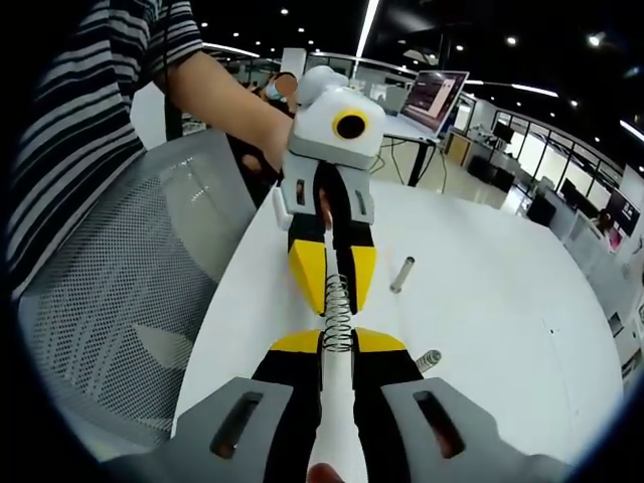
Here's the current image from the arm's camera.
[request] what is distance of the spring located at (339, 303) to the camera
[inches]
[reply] roughly 5.2 in
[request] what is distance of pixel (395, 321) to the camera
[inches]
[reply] roughly 9.5 in
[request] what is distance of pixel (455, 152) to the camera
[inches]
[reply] roughly 156.4 in
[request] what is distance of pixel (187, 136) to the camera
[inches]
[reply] roughly 9.1 in
